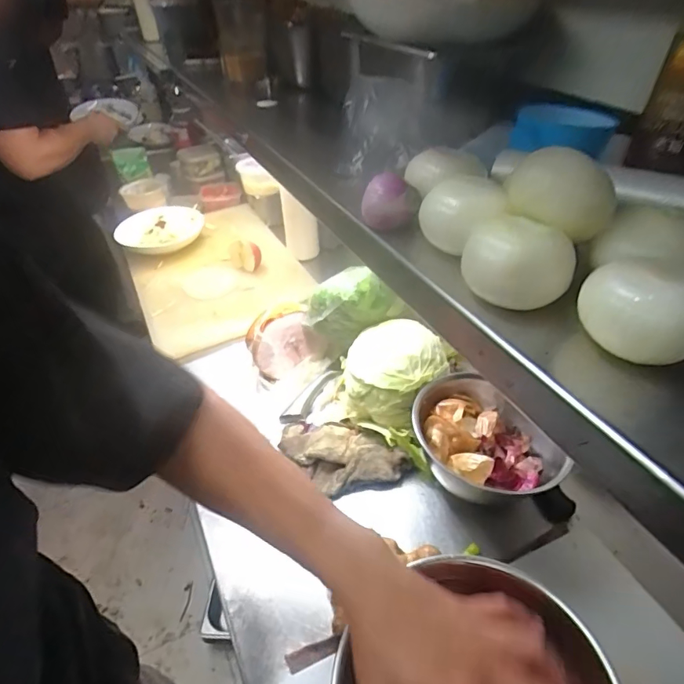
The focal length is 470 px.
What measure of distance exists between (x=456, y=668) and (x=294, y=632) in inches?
10.65

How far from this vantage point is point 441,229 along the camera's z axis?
0.332 m

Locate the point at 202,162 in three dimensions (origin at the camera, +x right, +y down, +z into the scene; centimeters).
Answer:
(-44.1, -56.7, 149.2)

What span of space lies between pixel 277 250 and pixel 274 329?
0.431m

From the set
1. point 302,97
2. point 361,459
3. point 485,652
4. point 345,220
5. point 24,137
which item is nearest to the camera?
point 485,652

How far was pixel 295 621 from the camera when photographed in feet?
1.740

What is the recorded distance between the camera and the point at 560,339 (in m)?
0.286

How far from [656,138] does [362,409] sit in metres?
0.470

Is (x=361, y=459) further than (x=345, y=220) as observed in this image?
Yes

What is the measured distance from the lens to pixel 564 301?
280 millimetres

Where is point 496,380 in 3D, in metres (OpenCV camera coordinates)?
(0.092, 0.022, 0.279)

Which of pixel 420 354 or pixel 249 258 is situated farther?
pixel 249 258

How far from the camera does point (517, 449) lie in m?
0.620

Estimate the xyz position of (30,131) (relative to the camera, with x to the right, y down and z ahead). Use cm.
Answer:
(-81.0, -54.9, 122.8)

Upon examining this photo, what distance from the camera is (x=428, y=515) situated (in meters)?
0.631

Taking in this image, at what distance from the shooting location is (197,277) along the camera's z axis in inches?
44.35

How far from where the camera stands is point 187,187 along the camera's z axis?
64.48 inches

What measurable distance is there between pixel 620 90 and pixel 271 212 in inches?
37.39

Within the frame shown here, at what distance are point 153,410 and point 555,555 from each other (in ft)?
1.608

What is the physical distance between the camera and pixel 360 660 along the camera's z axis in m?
0.330

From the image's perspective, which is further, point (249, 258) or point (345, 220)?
point (249, 258)

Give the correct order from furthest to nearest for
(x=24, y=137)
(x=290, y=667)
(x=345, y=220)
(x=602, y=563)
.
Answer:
(x=24, y=137) → (x=602, y=563) → (x=290, y=667) → (x=345, y=220)

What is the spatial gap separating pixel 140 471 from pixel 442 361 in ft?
1.467
